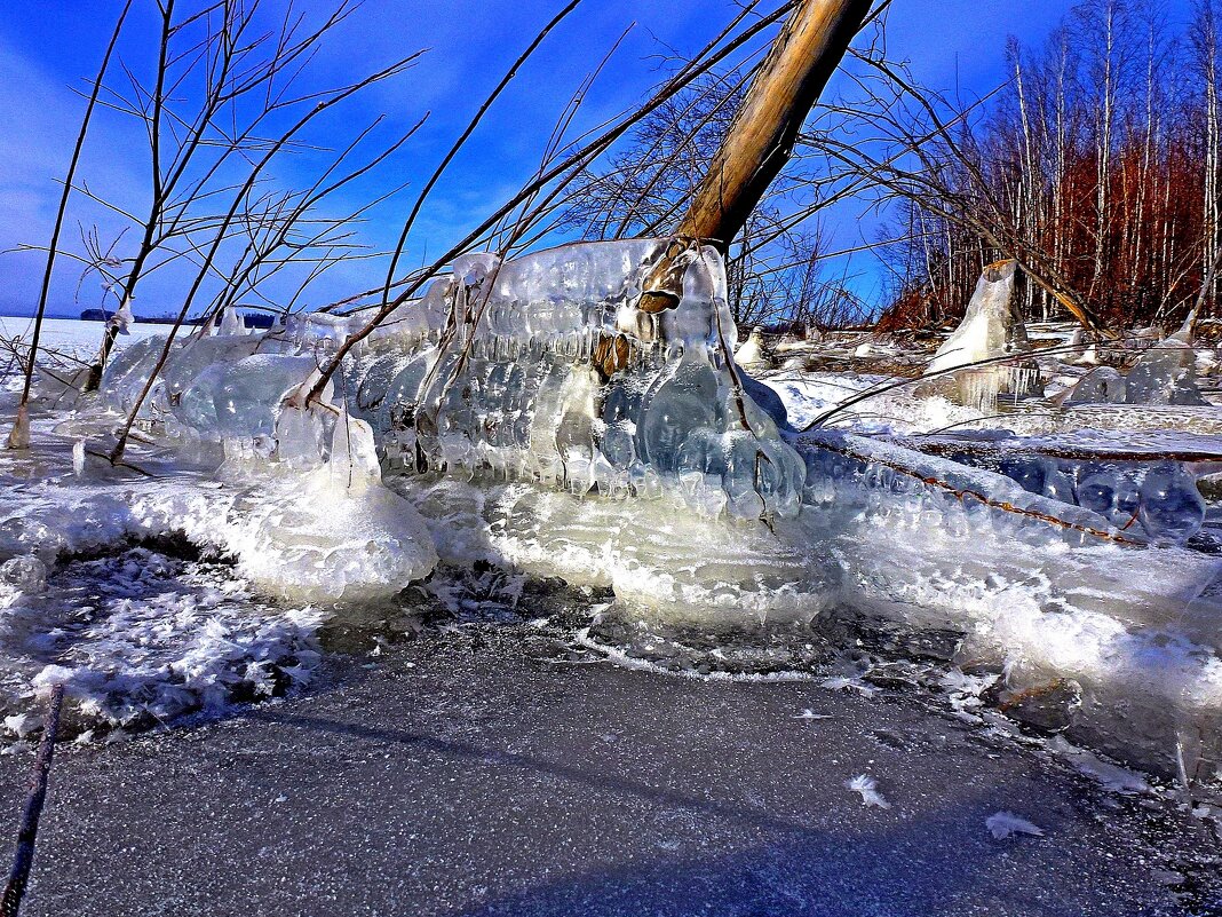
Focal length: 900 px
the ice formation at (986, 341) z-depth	364.5 centimeters.
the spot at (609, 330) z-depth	204.2 centimeters.
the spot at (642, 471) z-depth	193.0 centimeters.
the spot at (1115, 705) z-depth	141.3 centimeters.
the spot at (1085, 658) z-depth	147.7 centimeters.
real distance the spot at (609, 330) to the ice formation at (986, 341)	222.3 centimeters.
